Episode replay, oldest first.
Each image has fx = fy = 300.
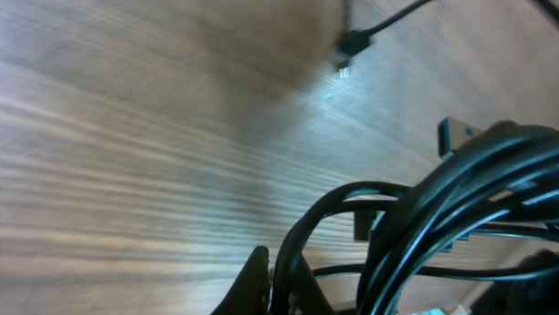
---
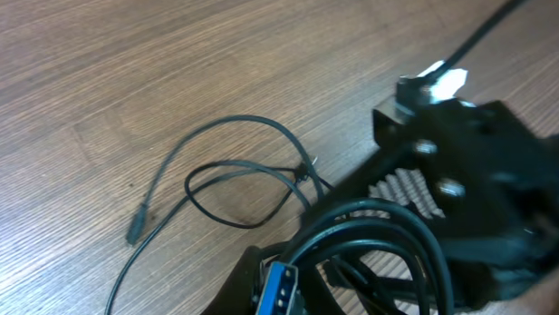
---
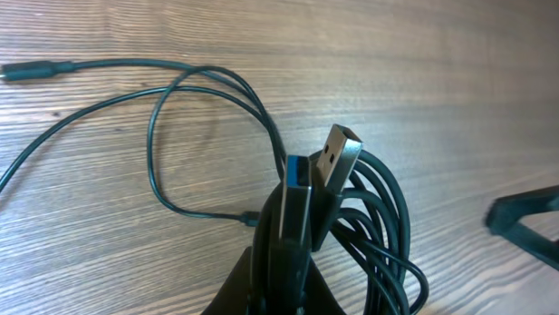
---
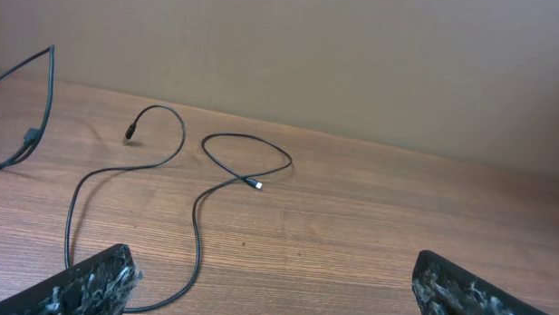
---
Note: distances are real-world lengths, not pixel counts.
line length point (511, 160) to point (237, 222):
74.1 centimetres.
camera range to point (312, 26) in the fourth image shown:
54.8 centimetres.
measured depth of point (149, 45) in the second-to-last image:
20.6 centimetres.
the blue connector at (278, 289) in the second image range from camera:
7.1 centimetres.
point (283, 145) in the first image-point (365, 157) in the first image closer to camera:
Point (283, 145) in the first image.
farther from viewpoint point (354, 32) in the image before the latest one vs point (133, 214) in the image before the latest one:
Point (354, 32) in the image before the latest one.
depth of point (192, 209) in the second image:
26.7 centimetres.
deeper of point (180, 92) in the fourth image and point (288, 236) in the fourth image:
Point (180, 92) in the fourth image.
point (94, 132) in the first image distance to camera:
15.5 centimetres.
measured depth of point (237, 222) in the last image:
35.1 centimetres.
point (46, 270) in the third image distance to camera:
17.0 centimetres.
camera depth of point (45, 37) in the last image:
53.2 centimetres.
